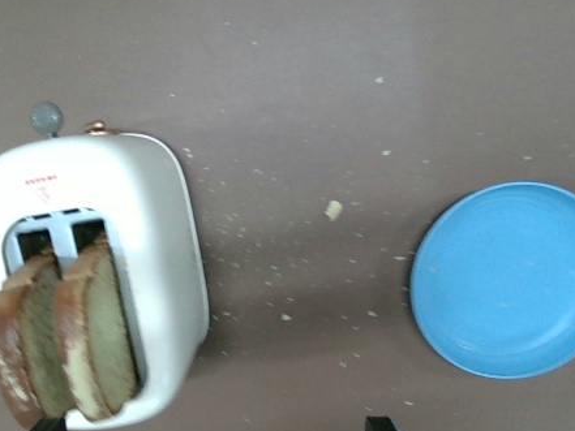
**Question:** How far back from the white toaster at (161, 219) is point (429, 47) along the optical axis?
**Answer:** ~119 millimeters

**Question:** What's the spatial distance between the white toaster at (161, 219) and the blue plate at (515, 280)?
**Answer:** ~362 millimeters

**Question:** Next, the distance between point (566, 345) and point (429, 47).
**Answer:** ~328 millimeters

